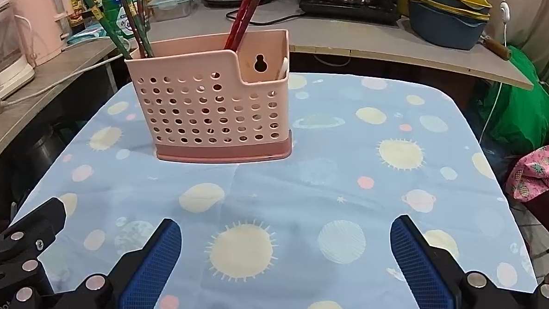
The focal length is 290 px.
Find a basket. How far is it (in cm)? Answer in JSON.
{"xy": [211, 103], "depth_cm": 30.5}
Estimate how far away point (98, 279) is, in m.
0.07
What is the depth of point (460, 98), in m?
0.69
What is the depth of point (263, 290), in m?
0.23
